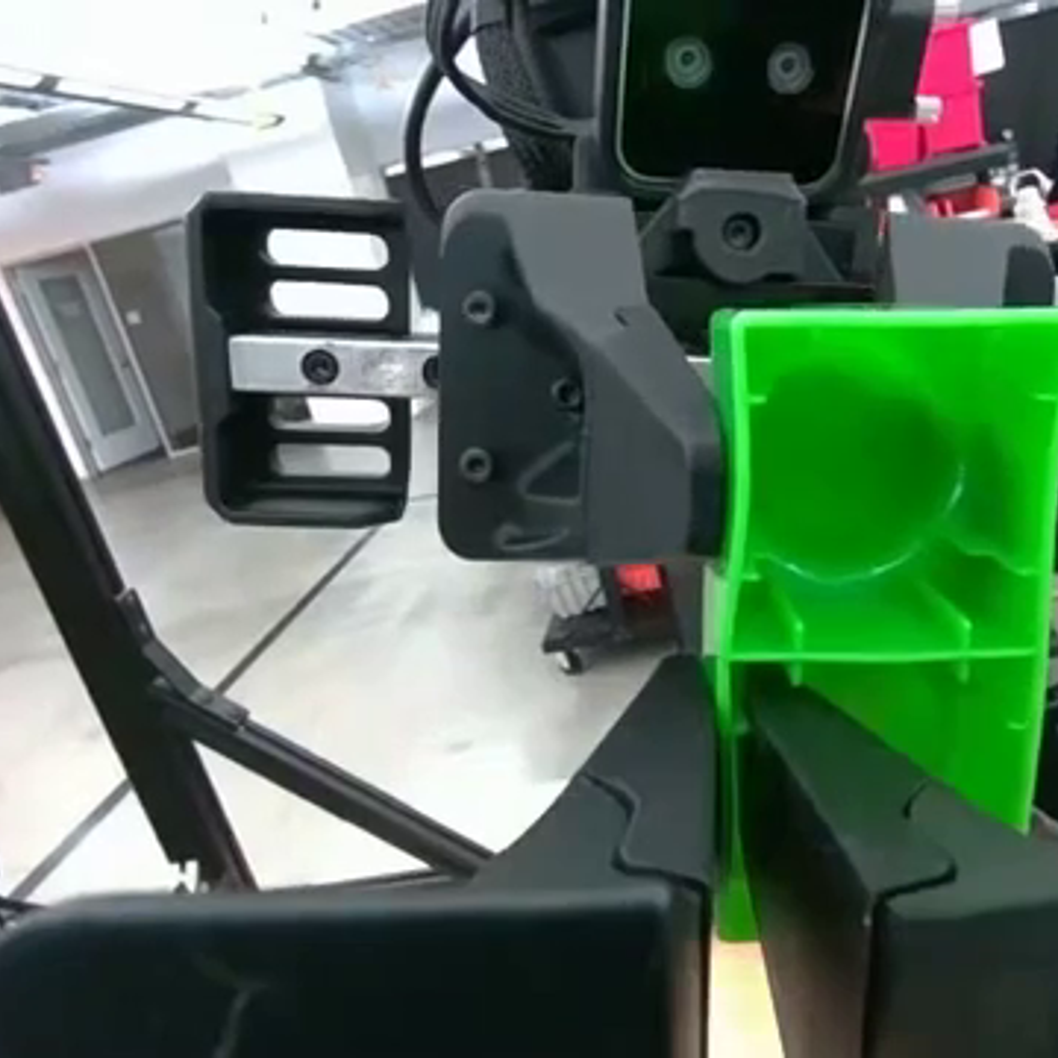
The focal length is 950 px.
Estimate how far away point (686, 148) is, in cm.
17.9
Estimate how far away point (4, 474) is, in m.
0.531
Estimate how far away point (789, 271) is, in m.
0.173
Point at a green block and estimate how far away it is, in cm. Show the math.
Location: (897, 409)
Edges: (709, 622), (1047, 626)
Span in the image = sqrt((1047 - 709)**2 + (626 - 622)**2) = 338 px
True span ~ 3.2 cm
Distance from the camera = focal length * true span / span in the image = 950 * 3.2 / 338 = 9.0 cm
